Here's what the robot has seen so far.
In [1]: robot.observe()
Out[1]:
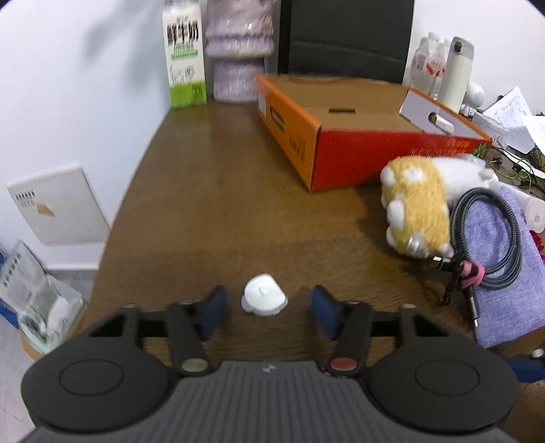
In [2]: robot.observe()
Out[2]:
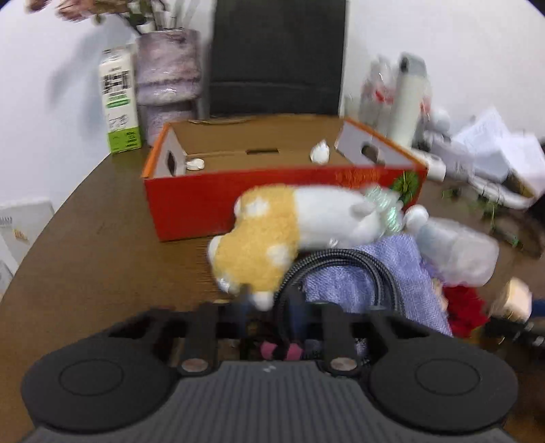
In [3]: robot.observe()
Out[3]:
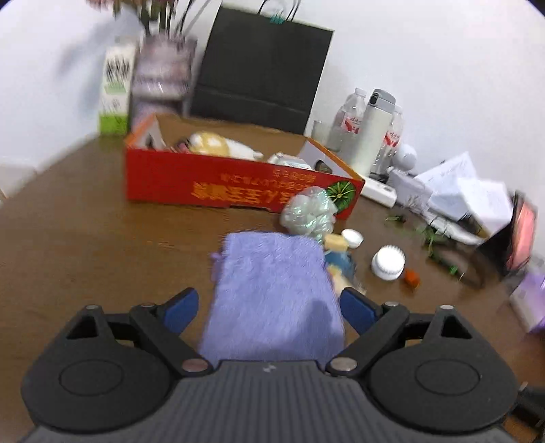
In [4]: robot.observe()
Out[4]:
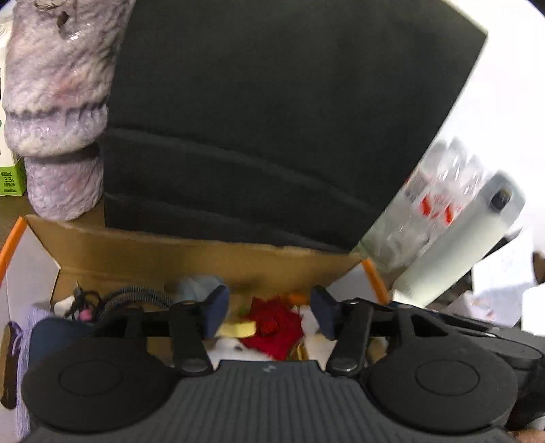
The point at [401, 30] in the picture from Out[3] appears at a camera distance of 473mm.
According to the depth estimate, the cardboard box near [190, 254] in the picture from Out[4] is 194mm from the camera.
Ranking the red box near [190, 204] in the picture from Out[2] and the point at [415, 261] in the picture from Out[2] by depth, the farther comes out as the red box near [190, 204] in the picture from Out[2].
